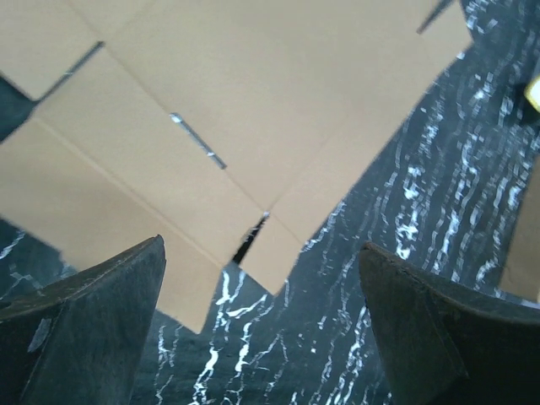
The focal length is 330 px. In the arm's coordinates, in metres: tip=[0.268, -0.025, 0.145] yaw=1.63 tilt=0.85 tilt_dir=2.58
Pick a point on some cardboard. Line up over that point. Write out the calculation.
Cardboard: pixel (297, 90)
Going straight down, the gripper lands at: (170, 199)
Error right in the image ≈ 0.115 m
Error up in the image ≈ 0.086 m
Image right, in the arm's axes = (cos(yaw), sin(yaw)) = (cos(1.63), sin(1.63)) = (-0.059, 0.998)
Image up, in the arm's axes = (-sin(yaw), cos(yaw)) = (-0.998, -0.059)
Move = error right · image right + error up · image up = 0.115 · (-0.059, 0.998) + 0.086 · (-0.998, -0.059) = (-0.093, 0.110) m
Goal = tip + move = (0.268, -0.025) + (-0.093, 0.110) = (0.175, 0.085) m
Distance to move = √((-0.093)² + 0.110²) = 0.144 m
Lined up before moving (within 0.02 m)? 0.144 ≥ 0.02, so no
